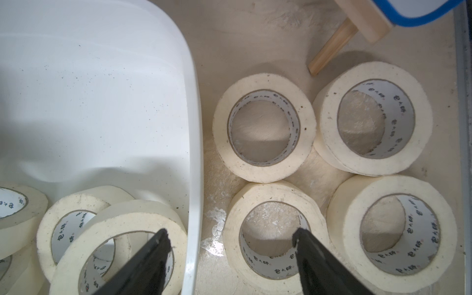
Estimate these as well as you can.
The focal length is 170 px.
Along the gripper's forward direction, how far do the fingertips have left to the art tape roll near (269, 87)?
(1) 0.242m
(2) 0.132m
2
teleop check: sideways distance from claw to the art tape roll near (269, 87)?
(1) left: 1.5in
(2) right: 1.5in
2
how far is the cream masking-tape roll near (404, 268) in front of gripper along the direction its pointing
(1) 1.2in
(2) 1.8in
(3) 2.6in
2
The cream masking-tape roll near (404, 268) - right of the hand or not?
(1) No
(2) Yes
2
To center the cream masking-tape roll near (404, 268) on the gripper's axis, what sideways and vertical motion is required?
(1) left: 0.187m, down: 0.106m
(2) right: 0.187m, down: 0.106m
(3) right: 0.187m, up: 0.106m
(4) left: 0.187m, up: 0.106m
2
